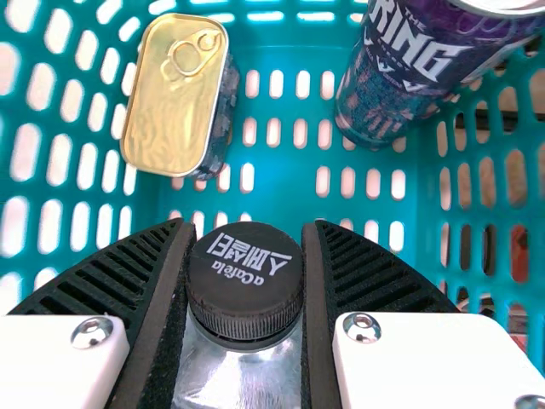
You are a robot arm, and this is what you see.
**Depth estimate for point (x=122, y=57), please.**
20.5 cm.

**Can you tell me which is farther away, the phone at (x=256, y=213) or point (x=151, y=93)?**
There isn't a phone in this view.

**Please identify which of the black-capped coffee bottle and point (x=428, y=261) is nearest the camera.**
The black-capped coffee bottle.

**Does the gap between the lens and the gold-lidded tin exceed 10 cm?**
Yep.

